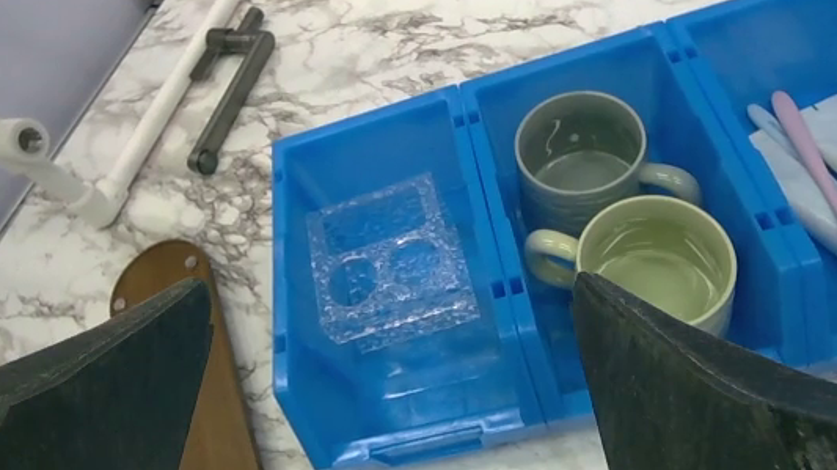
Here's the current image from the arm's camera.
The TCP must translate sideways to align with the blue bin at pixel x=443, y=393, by 28 millimetres to the right.
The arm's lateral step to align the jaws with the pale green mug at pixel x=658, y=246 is 172 millimetres to the right.
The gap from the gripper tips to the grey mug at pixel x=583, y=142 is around 364 millimetres.
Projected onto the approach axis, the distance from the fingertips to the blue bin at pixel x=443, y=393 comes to 109 millimetres.
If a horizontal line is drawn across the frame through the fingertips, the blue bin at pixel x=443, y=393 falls below it.
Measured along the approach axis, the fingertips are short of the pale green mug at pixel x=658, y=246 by 169 millimetres.
